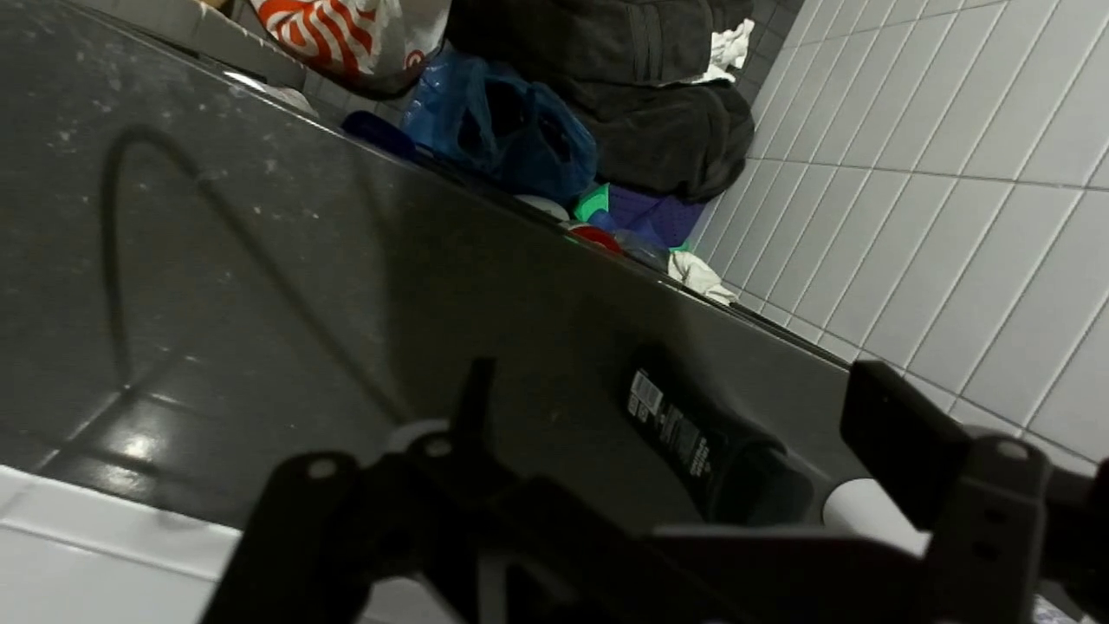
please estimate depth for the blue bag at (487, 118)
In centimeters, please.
83.7

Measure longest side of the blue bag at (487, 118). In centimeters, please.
34.8

